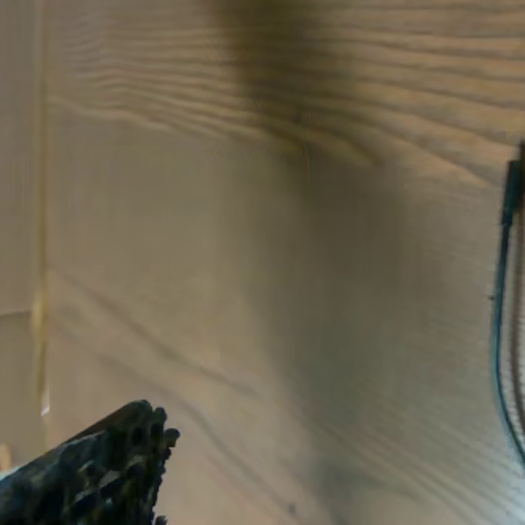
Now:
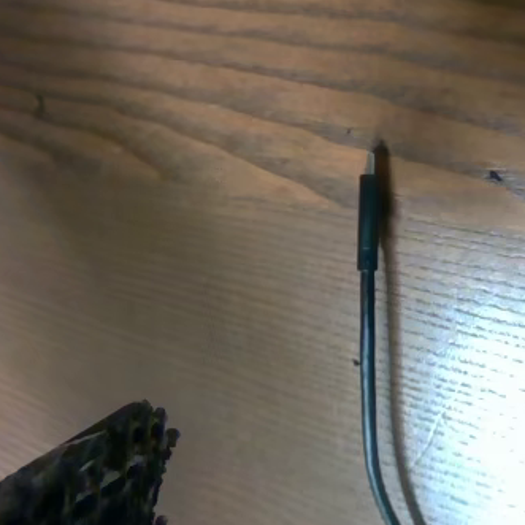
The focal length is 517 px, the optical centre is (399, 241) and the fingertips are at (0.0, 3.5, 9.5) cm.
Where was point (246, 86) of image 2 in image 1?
[437, 103]
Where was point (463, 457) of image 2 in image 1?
out of view
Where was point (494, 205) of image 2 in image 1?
out of view
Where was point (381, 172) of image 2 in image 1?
[523, 161]
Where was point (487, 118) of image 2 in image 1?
out of view
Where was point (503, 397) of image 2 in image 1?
out of view
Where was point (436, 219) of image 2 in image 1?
out of view
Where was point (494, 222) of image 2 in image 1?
out of view
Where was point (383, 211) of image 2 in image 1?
[521, 189]
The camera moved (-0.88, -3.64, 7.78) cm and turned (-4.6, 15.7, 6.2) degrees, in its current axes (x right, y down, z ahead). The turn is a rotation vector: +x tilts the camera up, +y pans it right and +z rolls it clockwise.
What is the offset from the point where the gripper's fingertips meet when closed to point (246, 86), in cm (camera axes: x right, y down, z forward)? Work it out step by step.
Same point in image 1: (437, 103)
Lens distortion: small
Without the rotation = (437, 103) rotated by (4.6, -15.7, -6.2) degrees = (275, 58)
Shift in x = 275 - 246 = 29 px
Pixels from centre = 275 - 399 = -124 px
Depth = (focal length × move right - pixels from centre × move ahead) / shift = (517 × (-0.88) - (-124) × 7.78) / 29 = (-454.96 - (-964.72)) / 29 = 509.76 / 29 = 17.6 cm
Right of the camera = (x - centre x) × depth / focal length = (246 - 399) × 17.6 / 517 = -5.2 cm
Down from the camera = (y - centre y) × depth / focal length = (86 - 241) × 17.6 / 517 = -5.3 cm
From the fingertips = (right, down, depth) - fingertips = (-5.2, -5.3, 17.6) - (0.0, 3.5, 9.5) = (-5.2, -8.8, 8.1) cm
Would the fingertips close on that exact spot? no
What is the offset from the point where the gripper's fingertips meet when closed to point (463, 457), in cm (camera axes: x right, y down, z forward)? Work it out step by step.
Same point in image 1: out of view, so can't triangulate
Depth by eye ≈ 17.3 cm
Right of the camera = (x - centre x) × depth / focal length = (463 - 399) × 17.3 / 517 = 2.1 cm
Down from the camera = (y - centre y) × depth / focal length = (457 - 241) × 17.3 / 517 = 7.2 cm
From the fingertips = (right, down, depth) - fingertips = (2.1, 7.2, 17.3) - (0.0, 3.5, 9.5) = (2.1, 3.7, 7.8) cm
Would the fingertips close on that exact spot? no
